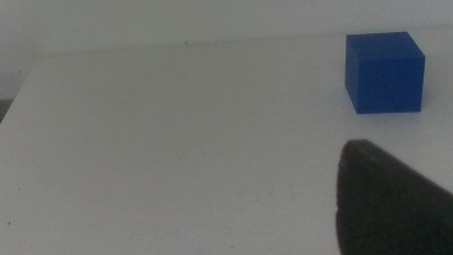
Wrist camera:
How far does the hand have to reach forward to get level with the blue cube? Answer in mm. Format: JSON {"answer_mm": 321}
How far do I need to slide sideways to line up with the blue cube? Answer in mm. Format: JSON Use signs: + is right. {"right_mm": 190}
